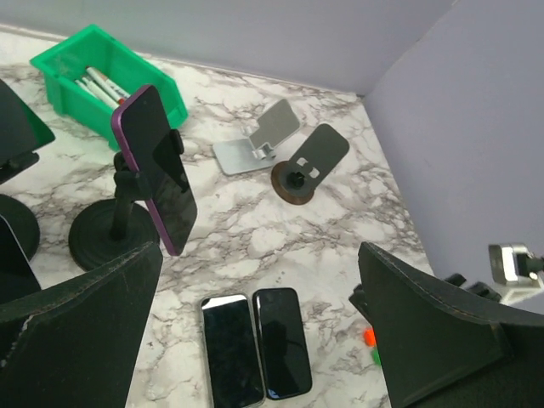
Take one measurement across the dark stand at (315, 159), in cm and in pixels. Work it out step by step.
Actual span ≈ 15.3 cm
Endpoints: (279, 195), (340, 135)
Apparent span = √((340 − 279)² + (195 − 135)²) = 86 px
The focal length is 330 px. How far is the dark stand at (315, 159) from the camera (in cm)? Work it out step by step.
Depth = focal length × actual span / apparent span = 330 × 15.3 / 86 = 58.7 cm
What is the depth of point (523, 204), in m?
0.60
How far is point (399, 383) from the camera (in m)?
0.10
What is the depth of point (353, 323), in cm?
57.0
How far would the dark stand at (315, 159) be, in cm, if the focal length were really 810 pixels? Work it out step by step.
Depth = focal length × actual span / apparent span = 810 × 15.3 / 86 = 144.1 cm
